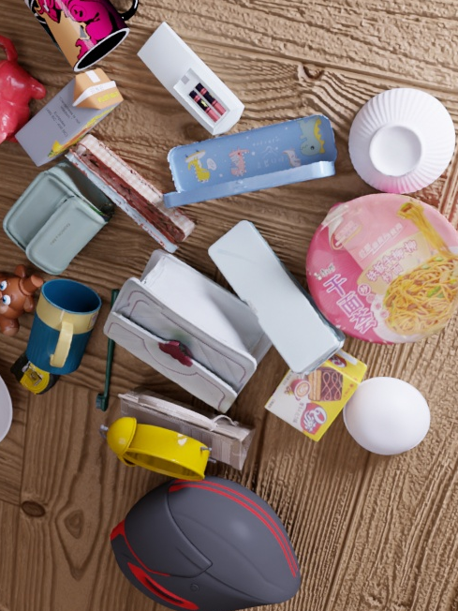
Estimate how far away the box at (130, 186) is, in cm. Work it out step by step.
Endpoints: (77, 143), (183, 240)
Real size ≈ 18.2 cm
Size in the image = √((183 − 77)² + (240 − 143)²) = 144 px
Focal length ≈ 860 px
Distance = focal length × real size / size in the image = 860 × 18.2 / 144 = 108.7 cm
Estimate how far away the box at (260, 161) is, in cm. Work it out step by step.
Endpoints: (171, 176), (334, 142)
Real size ≈ 19.7 cm
Size in the image = √((334 − 171)² + (176 − 142)²) = 167 px
Distance = focal length × real size / size in the image = 860 × 19.7 / 167 = 101.4 cm
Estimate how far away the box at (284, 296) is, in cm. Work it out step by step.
Endpoints: (221, 236), (323, 363)
Real size ≈ 19.8 cm
Size in the image = √((323 − 221)² + (363 − 236)²) = 163 px
Distance = focal length × real size / size in the image = 860 × 19.8 / 163 = 104.5 cm
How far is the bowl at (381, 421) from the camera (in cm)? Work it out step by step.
Endpoints: (342, 416), (430, 416)
Real size ≈ 11.2 cm
Size in the image = 430 − 342 = 88 px
Distance = focal length × real size / size in the image = 860 × 11.2 / 88 = 109.5 cm
